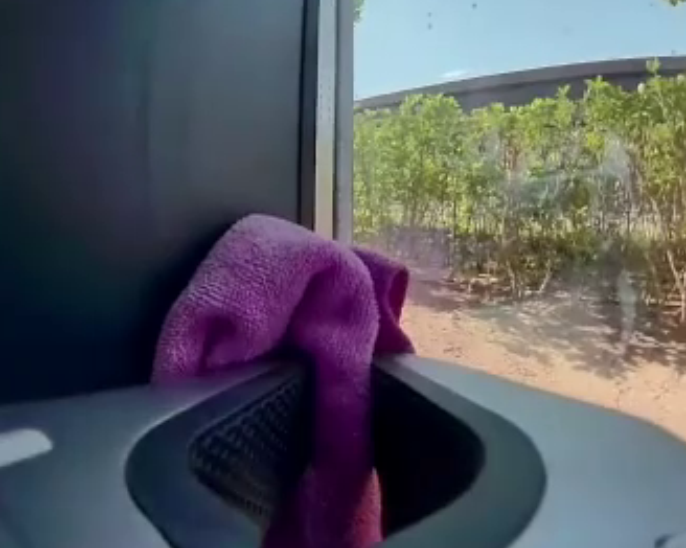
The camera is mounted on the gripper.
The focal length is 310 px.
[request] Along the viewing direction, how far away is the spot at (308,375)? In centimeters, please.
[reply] Roughly 10.0 centimeters from the viewpoint.
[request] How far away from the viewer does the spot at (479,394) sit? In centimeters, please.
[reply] Somewhere near 8.1 centimeters.
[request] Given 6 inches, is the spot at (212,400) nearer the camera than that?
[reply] Yes
